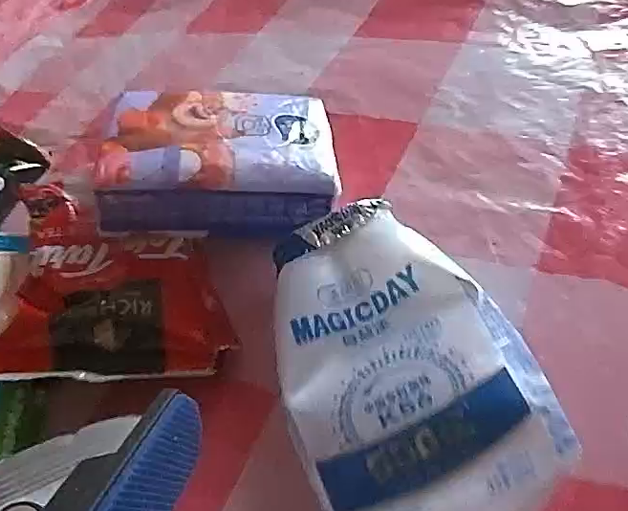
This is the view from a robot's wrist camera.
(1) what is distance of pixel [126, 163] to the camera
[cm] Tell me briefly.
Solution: Looks like 16.6 centimeters.
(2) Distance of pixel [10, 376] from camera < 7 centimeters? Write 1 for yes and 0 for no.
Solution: 0
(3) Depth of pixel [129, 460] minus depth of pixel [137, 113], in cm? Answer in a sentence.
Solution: Depth difference is -9.0 centimeters.
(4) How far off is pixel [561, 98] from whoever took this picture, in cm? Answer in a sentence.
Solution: I'd estimate 20.4 centimeters.
